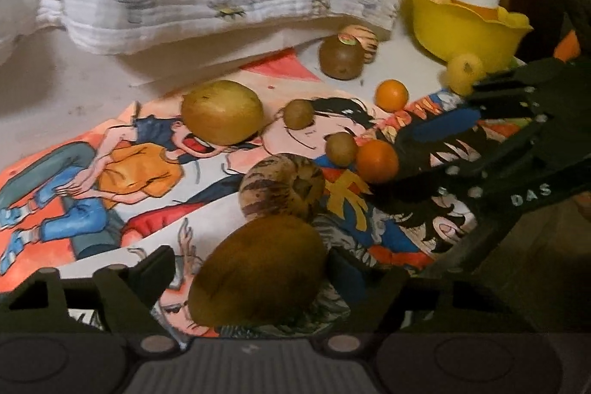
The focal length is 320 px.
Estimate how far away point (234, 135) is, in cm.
25.5
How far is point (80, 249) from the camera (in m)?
0.190
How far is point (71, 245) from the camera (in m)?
0.191
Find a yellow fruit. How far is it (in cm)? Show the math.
Pixel: (222, 111)
Edges: (185, 123), (261, 102)
Size in the image = sqrt((261 - 185)**2 + (123 - 102)**2) = 79 px
Actual size ~ 6.5 cm
Distance from the camera = focal length * actual size / size in the image = 320 * 6.5 / 79 = 26.3 cm
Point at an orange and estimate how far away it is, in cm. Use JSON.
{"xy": [377, 158], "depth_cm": 21.3}
